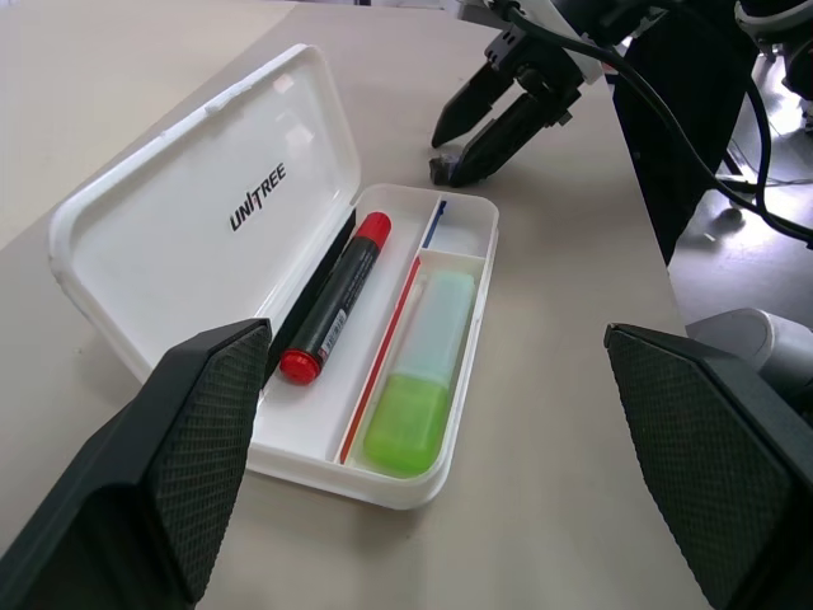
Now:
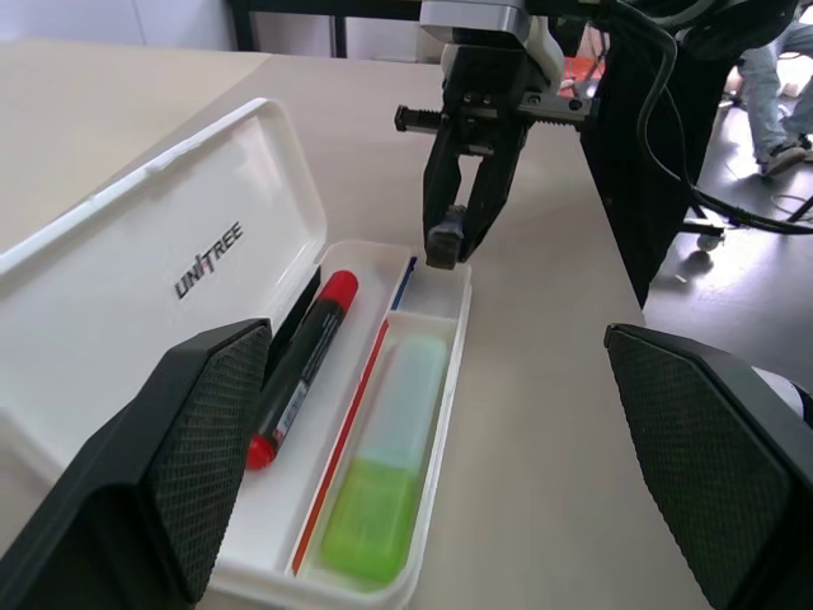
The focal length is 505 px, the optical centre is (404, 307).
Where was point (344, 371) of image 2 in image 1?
[380, 301]
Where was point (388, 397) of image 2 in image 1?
[420, 323]
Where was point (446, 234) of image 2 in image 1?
moved
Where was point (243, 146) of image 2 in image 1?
[286, 91]
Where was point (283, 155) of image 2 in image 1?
[323, 99]
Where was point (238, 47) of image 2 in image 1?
out of view
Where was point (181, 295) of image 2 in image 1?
[234, 227]
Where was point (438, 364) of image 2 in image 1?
[467, 295]
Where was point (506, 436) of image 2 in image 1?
[528, 357]
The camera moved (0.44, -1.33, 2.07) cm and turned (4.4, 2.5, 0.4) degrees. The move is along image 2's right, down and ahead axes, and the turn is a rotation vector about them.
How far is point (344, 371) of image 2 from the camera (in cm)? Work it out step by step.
Same point in image 1: (380, 301)
Lens distortion: small
Without the rotation = (380, 301) rotated by (-4.4, -2.5, -0.4) degrees = (358, 340)
Parallax in y = 340 − 371 = -31 px
Pixels from centre = 340 − 307 = 33 px
Depth = (focal length × move down − pixels from centre × move ahead) ÷ parallax = (505 × (-1.33) − 33 × 2.07) ÷ (-31) = (-671.65 − 68.31) ÷ (-31) = -739.96 ÷ (-31) = 23.9 cm
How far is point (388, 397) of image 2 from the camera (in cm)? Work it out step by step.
Same point in image 1: (420, 323)
Lens distortion: small
Without the rotation = (420, 323) rotated by (-4.4, -2.5, -0.4) degrees = (398, 362)
Parallax in y = 362 − 397 = -35 px
Pixels from centre = 362 − 307 = 55 px
Depth = (focal length × move down − pixels from centre × move ahead) ÷ parallax = (505 × (-1.33) − 55 × 2.07) ÷ (-35) = (-671.65 − 113.85) ÷ (-35) = -785.5 ÷ (-35) = 22.4 cm
